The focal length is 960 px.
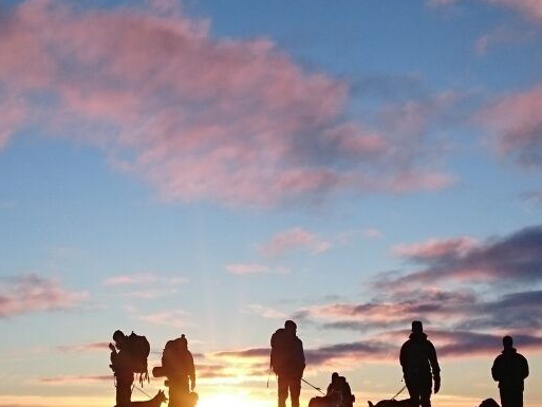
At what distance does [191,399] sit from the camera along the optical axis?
25.7 meters

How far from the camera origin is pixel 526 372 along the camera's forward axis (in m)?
22.2

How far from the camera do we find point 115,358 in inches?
967

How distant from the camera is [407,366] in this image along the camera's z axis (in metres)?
21.4

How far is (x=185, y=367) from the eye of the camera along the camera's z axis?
82.9 ft

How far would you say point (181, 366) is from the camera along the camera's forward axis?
991 inches
